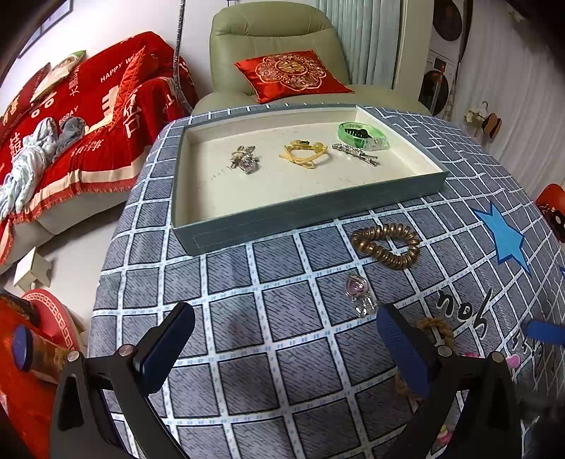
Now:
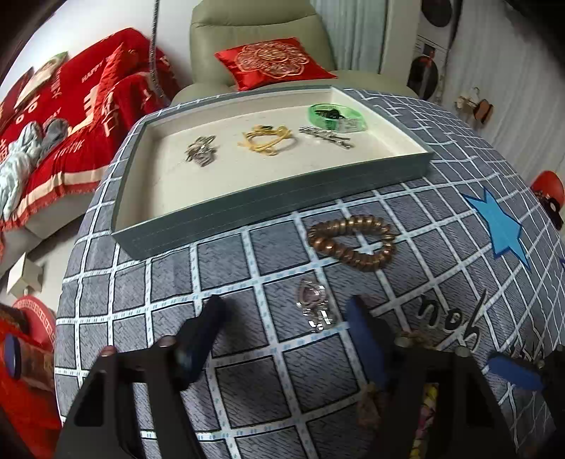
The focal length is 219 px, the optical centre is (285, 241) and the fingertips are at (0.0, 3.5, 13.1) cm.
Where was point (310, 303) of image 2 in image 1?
[356, 294]
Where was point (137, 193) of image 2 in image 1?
[186, 193]
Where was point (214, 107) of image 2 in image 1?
[250, 118]
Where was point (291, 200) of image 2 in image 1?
[333, 209]
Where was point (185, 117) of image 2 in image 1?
[223, 126]
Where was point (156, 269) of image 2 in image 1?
[212, 264]
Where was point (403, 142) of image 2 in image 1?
[422, 161]
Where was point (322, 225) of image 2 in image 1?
[362, 230]
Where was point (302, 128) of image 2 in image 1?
[334, 145]
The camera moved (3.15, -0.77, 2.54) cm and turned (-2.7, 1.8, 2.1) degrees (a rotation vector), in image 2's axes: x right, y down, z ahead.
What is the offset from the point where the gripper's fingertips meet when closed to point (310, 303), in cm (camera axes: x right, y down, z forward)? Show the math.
Same point in image 1: (356, 294)
Lens distortion: too large to triangulate
Depth ≈ 12.3 cm
Right of the camera ≈ 1.5 cm
Down from the camera ≈ 3.6 cm
Offset = (right, down, depth) − fingertips = (1.5, 3.6, 12.3) − (0.0, 3.5, 13.1) = (1.5, 0.1, -0.8) cm
Would closing now pinch that exact spot? yes
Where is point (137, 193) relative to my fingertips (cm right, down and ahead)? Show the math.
Same point in image 1: (186, 193)
Lens distortion: too large to triangulate
Depth ≈ 16.5 cm
Right of the camera ≈ -13.7 cm
Down from the camera ≈ -4.5 cm
Offset = (right, down, depth) − fingertips = (-13.7, -4.5, 16.5) − (0.0, 3.5, 13.1) = (-13.7, -8.0, 3.4) cm
Would closing now pinch that exact spot? no
